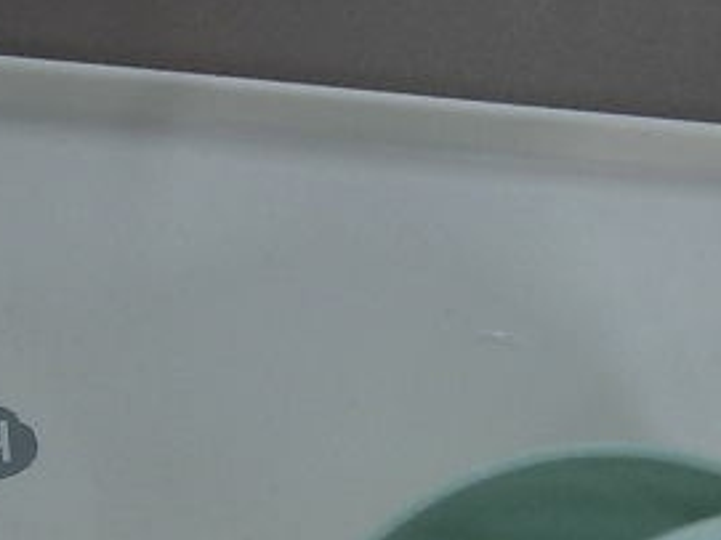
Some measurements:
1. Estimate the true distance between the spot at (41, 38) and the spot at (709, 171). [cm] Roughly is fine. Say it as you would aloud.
Fifteen centimetres.
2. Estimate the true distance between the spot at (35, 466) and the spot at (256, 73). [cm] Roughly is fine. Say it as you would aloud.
Ten centimetres.
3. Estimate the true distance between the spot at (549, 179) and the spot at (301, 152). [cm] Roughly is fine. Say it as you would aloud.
Six centimetres.
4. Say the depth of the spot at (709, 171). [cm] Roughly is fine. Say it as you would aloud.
Twenty-nine centimetres.
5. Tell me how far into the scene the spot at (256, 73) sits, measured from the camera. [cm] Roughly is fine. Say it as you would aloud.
Twenty-eight centimetres.
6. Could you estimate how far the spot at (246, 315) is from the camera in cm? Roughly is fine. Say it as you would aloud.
Twenty-seven centimetres.
